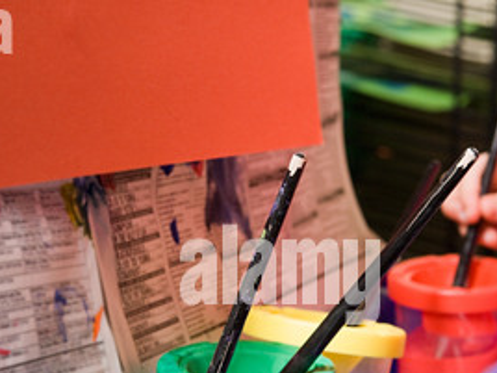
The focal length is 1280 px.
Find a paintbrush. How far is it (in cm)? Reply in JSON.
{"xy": [242, 303], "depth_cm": 50.7}
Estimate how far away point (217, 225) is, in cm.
64.6
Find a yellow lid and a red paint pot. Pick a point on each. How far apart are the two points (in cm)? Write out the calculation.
Yellow lid: at (308, 323), depth: about 58.5 cm
Red paint pot: at (451, 325), depth: about 68.3 cm
Gap in the image plane: about 7.9 cm
Depth gap = 68.3 - 58.5 = 9.8 cm
Total distance = sqrt(gap in the image plane^2 + depth gap^2) = sqrt(7.9^2 + 9.8^2) = 12.6 cm
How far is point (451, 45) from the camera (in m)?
0.86
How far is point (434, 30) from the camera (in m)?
0.86
